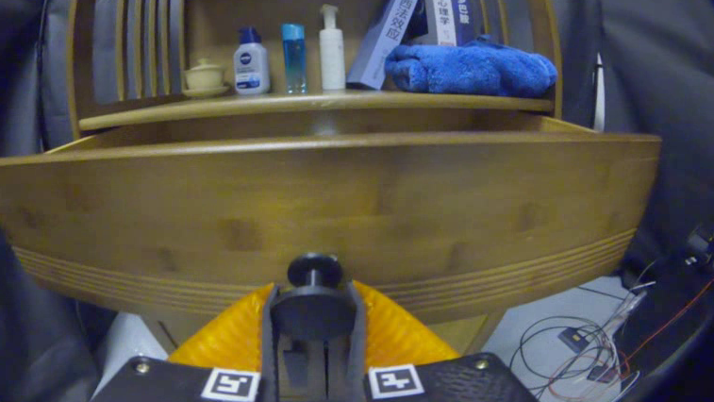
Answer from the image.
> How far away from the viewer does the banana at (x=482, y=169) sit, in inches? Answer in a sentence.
No banana in view, so I can't say.
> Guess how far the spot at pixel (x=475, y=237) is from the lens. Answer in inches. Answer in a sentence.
The spot at pixel (x=475, y=237) sits about 6.6 inches away.
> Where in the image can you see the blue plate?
I can't answer that: there isn't a blue plate in the photo.
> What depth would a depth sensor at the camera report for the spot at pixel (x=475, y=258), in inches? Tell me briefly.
Looks like 6.8 inches.
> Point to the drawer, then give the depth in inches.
(x=317, y=208), 5.8 inches
